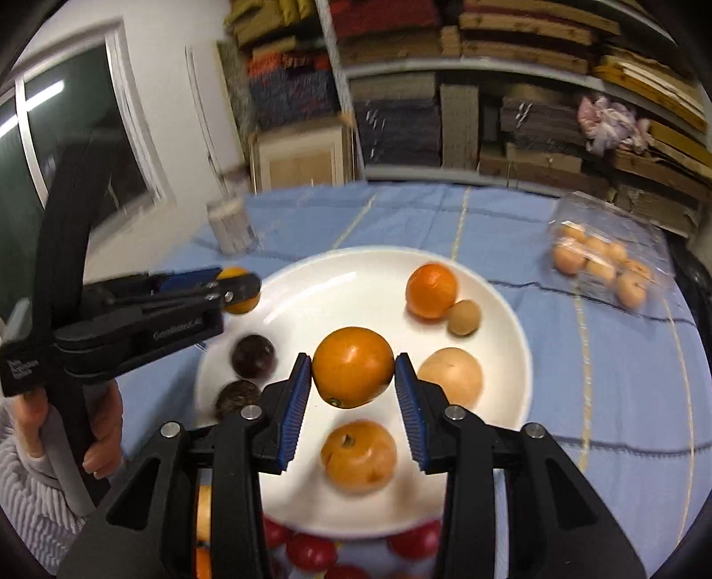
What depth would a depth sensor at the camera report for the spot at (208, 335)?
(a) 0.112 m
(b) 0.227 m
a
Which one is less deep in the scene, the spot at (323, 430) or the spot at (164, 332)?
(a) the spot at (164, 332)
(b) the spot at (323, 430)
a
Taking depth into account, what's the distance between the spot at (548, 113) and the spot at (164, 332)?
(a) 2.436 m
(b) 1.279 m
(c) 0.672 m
b
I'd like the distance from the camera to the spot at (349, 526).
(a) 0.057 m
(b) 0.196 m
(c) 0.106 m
c
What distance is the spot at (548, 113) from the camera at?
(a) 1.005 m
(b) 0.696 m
b
